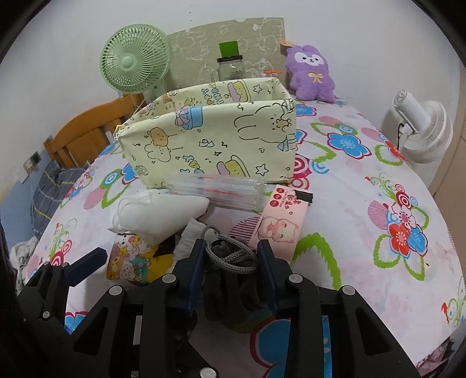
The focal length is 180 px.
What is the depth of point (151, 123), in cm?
15.3
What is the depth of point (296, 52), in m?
0.38
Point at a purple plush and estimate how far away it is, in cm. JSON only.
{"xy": [310, 74], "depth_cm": 37.1}
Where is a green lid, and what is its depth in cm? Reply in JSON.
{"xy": [229, 49], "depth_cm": 35.3}
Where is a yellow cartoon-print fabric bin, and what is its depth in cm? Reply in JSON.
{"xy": [215, 137], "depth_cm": 16.4}
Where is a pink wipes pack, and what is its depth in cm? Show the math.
Position in the image: (282, 218)
Endpoints: (261, 213), (301, 229)
Apparent size = √((301 - 261)² + (229 - 213)²) = 43 px
Real size ≈ 3.9 cm
Depth = focal length · real size / apparent size = 180 · 3.9 / 43 = 16.3 cm
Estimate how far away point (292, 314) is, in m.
0.06
